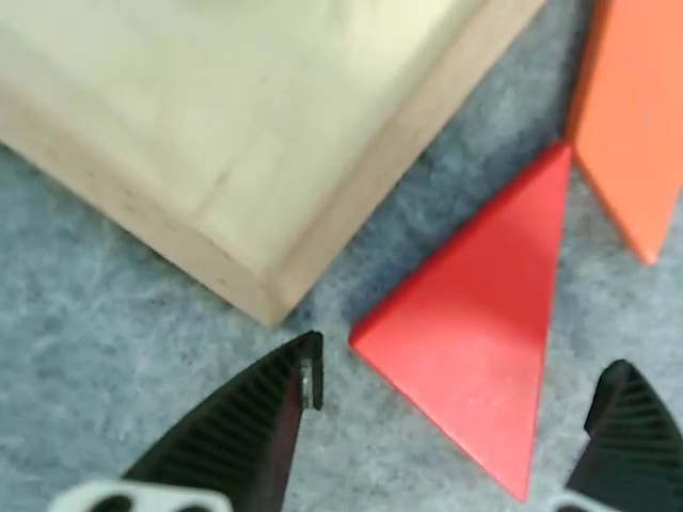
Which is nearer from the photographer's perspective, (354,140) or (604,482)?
(604,482)

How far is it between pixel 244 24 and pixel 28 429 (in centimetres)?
12.4

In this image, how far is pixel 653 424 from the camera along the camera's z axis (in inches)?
3.51

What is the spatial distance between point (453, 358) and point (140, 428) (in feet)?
0.292

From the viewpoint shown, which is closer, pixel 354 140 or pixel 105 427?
pixel 354 140

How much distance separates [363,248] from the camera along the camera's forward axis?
12.1 cm

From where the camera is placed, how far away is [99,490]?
70mm

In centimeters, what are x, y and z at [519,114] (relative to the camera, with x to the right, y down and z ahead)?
(3.8, -3.3, 11.2)

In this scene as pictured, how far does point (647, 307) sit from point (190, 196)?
4.63 inches

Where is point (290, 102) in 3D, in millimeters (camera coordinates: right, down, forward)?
(-14, -35, 109)

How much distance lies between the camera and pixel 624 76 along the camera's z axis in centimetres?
10.3

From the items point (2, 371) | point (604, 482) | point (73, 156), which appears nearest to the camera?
point (604, 482)

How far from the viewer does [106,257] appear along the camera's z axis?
0.122 metres

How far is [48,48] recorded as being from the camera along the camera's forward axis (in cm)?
10.6

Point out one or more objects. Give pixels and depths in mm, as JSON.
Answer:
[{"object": "flat red triangle", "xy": [479, 331], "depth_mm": 115}]

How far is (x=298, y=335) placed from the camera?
12.8cm

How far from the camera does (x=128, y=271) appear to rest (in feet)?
0.403

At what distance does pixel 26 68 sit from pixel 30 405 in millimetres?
89
